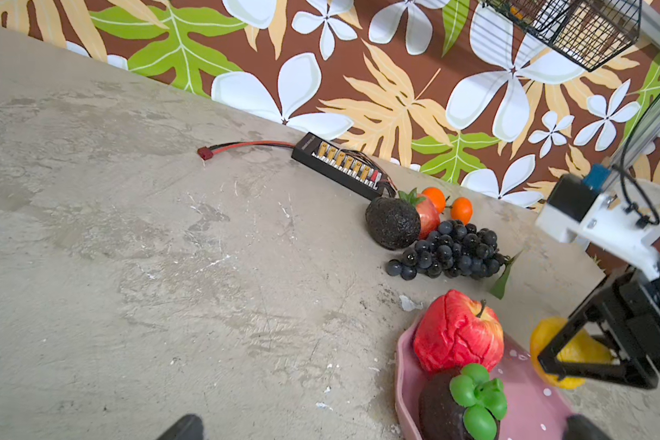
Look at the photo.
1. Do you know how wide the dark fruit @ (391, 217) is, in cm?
6.6 cm
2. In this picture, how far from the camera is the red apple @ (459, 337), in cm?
Maybe 29.4 cm.
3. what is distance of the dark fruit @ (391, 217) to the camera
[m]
Maybe 0.428 m.
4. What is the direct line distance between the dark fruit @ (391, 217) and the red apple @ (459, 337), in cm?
The distance is about 17.2 cm.
